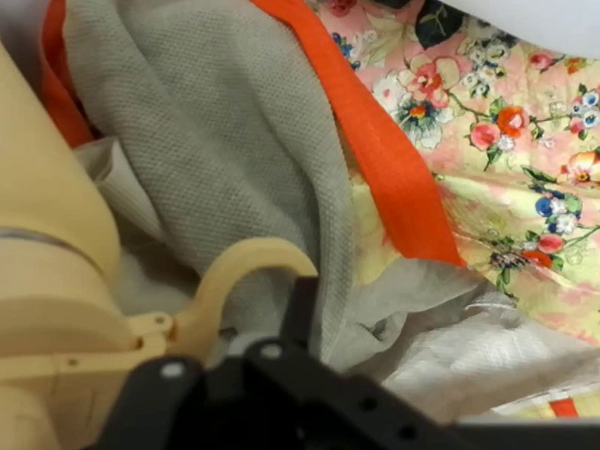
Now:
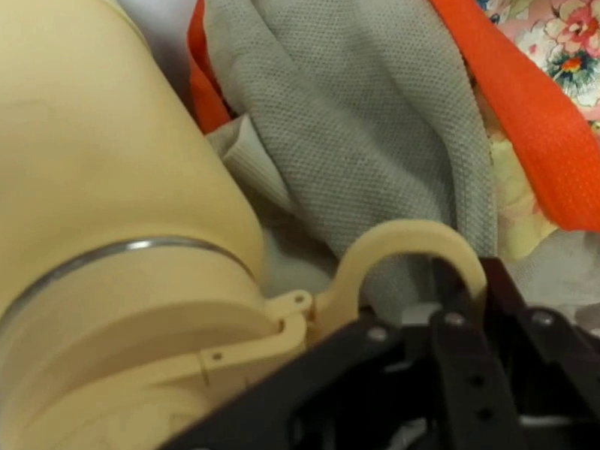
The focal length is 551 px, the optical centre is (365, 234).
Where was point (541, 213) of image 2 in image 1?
[388, 244]
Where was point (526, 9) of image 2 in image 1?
[383, 59]
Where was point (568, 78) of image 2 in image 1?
[414, 122]
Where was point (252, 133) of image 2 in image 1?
[124, 161]
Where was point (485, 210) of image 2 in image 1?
[345, 247]
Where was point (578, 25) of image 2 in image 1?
[425, 78]
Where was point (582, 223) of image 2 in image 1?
[421, 253]
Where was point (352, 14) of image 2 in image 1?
[228, 49]
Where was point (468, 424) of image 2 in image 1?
on the gripper
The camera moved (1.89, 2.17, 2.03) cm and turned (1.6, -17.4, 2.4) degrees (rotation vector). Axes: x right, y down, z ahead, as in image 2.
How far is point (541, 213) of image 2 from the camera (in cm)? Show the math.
Match in image 1: (388, 244)
Lens distortion: small
Without the rotation = (388, 244) rotated by (-1.6, 17.4, -2.4) degrees = (564, 256)
Parallax in y = 256 - 213 = 43 px
Pixels from centre = 256 - 234 = 22 px
Depth = (focal length × move down - pixels from centre × move ahead) / parallax = (551 × 2.17 - 22 × 2.03) / 43 = (1195.67 - 44.66) / 43 = 1151.01 / 43 = 26.8 cm
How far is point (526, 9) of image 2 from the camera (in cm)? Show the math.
Match in image 1: (383, 59)
Lens distortion: small
Without the rotation = (383, 59) rotated by (-1.6, 17.4, -2.4) degrees = (549, 62)
Parallax in y = 62 - 9 = 53 px
Pixels from centre = 62 - 234 = -172 px
Depth = (focal length × move down - pixels from centre × move ahead) / parallax = (551 × 2.17 - (-172) × 2.03) / 53 = (1195.67 - (-349.16)) / 53 = 1544.83 / 53 = 29.1 cm
